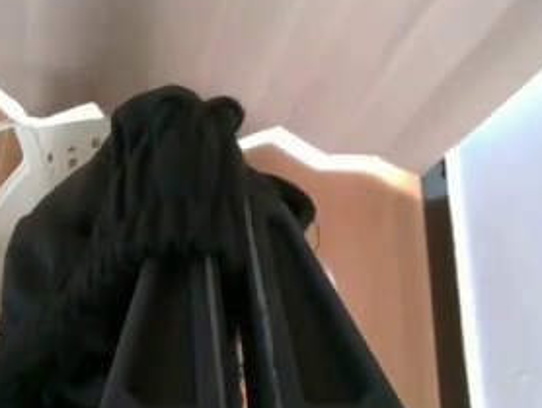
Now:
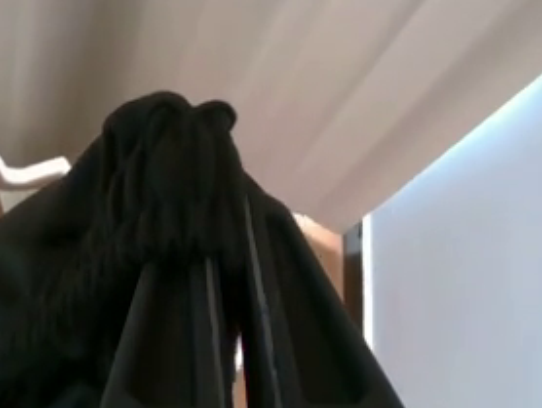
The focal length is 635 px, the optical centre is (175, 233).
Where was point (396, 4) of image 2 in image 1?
out of view
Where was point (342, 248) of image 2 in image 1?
[421, 192]
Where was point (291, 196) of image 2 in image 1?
[359, 136]
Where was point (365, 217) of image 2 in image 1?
[447, 154]
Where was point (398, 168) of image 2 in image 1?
[493, 82]
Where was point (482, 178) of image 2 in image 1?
out of view
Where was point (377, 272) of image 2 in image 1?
[467, 212]
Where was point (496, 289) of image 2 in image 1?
out of view
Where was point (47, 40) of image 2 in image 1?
out of view
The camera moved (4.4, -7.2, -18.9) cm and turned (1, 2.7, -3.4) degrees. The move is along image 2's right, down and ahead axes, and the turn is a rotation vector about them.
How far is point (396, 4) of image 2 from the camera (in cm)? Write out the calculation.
In image 1: out of view, so can't triangulate
Depth by eye ≈ 88.6 cm
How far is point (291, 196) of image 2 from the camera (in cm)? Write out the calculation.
In image 1: (359, 136)
Lens distortion: small
With the camera's turn undone = (359, 136) rotated by (-1, -2.7, 3.4) degrees = (332, 158)
Disparity in x = 332 − 291 = 41 px
Pixels from centre = 332 − 175 = 157 px
Depth = (focal length × move right − pixels from centre × move ahead) ÷ disparity = (635 × 4.4 − 157 × (-18.9)) ÷ 41 = (2794 − (-2967.3)) ÷ 41 = 5761.3 ÷ 41 = 140.5 cm
